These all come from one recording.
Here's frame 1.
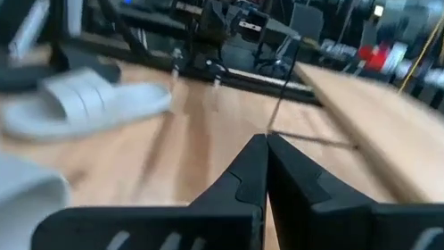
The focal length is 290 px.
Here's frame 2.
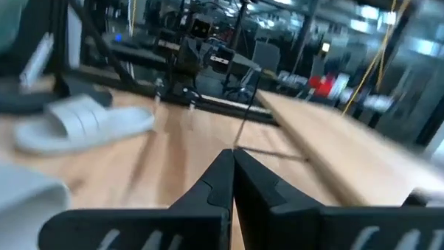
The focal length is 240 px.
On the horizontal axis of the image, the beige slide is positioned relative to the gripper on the left.
